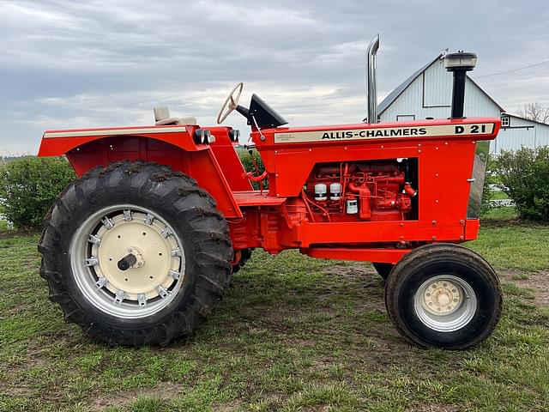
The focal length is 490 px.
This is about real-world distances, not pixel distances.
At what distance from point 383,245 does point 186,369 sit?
1814 millimetres

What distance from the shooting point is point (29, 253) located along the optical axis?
23.5ft

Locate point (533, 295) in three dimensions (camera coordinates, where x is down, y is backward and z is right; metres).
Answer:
(0.85, -4.62, 2.45)

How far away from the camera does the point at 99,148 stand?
155 inches

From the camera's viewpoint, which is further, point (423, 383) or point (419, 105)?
point (419, 105)

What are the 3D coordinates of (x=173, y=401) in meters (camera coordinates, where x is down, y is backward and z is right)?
(1.13, -2.83, -0.58)

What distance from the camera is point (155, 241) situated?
3680 mm

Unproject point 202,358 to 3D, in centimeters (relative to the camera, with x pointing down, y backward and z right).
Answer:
(106, -339, -50)

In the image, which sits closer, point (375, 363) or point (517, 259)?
point (375, 363)

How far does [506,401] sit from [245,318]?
2.09 meters

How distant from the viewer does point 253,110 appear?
12.9 feet

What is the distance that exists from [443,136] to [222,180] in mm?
1710

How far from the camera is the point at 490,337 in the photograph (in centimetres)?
358

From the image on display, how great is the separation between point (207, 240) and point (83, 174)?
3.85 ft

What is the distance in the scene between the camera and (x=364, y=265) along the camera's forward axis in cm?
599

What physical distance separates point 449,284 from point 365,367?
870 millimetres

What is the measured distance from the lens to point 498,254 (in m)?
6.34

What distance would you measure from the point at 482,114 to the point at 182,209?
26222mm

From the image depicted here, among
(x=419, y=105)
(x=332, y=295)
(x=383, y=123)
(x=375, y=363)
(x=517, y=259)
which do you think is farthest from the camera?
(x=419, y=105)

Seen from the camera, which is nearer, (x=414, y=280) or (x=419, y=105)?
(x=414, y=280)

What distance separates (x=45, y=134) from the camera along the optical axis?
12.1 ft

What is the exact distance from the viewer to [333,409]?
105 inches

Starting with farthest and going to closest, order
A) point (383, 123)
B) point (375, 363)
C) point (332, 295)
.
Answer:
point (332, 295) → point (383, 123) → point (375, 363)
